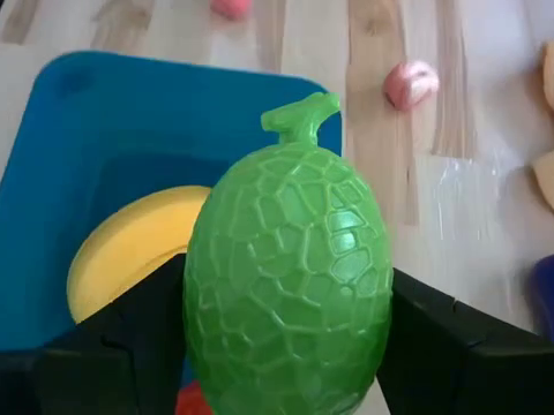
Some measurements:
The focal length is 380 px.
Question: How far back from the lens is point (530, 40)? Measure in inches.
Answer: Roughly 11.4 in.

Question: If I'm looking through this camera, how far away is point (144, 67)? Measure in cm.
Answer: I'd say 15.4 cm.

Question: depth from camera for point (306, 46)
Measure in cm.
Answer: About 25.7 cm.

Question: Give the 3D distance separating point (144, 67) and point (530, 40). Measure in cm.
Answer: Roughly 28.4 cm in a straight line.

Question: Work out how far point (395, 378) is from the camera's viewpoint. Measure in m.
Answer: Estimated at 0.084 m.

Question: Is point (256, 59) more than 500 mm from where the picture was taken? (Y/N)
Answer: N

